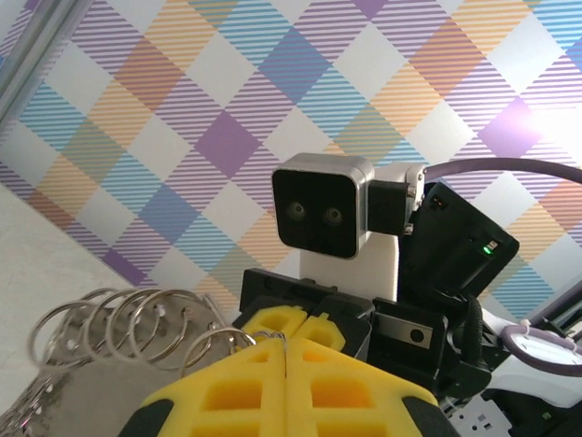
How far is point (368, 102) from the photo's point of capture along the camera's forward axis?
627mm

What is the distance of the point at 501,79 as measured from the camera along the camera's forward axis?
610mm

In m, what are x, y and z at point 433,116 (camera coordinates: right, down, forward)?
(0.244, -0.175, 0.631)

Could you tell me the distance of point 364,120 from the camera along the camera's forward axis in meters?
0.636

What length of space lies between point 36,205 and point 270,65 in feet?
1.695

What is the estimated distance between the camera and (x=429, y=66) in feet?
1.991

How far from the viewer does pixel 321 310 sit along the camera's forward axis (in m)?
0.157

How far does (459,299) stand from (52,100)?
71.0 centimetres

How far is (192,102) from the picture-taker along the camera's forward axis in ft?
2.071

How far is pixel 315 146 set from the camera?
2.135ft

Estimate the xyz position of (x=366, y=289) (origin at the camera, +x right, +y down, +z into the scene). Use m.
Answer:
(0.038, 0.036, 0.185)

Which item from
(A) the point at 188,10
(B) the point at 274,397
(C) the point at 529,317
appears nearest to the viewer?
(B) the point at 274,397

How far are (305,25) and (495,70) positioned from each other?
322 millimetres

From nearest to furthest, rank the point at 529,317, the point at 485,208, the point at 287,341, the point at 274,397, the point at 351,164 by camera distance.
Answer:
1. the point at 274,397
2. the point at 287,341
3. the point at 351,164
4. the point at 485,208
5. the point at 529,317

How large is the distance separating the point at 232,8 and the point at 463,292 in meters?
0.558

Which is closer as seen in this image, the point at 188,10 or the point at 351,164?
the point at 351,164

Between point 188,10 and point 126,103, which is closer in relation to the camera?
point 188,10

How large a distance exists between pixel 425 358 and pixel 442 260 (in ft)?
0.240

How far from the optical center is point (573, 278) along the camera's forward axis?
721 mm

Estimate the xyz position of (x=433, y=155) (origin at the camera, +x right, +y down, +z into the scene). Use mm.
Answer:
(252, -111, 652)

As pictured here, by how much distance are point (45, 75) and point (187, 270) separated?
0.427 m

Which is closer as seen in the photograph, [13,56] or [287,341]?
[287,341]

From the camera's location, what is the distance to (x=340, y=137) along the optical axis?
2.120 feet
